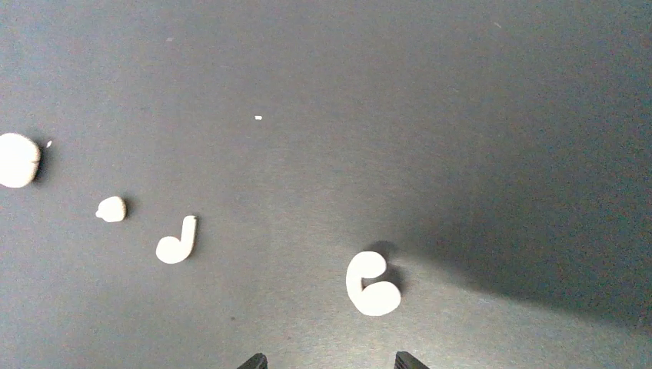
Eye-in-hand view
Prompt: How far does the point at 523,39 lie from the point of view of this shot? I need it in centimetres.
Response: 13.7 centimetres.

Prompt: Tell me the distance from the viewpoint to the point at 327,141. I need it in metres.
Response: 0.174 metres.

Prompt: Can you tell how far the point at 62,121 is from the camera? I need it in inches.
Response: 12.0 inches.

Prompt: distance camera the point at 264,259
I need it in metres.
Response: 0.186 metres.

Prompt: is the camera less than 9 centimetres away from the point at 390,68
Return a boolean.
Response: False

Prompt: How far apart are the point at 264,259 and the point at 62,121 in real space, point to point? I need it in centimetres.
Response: 25.9 centimetres.

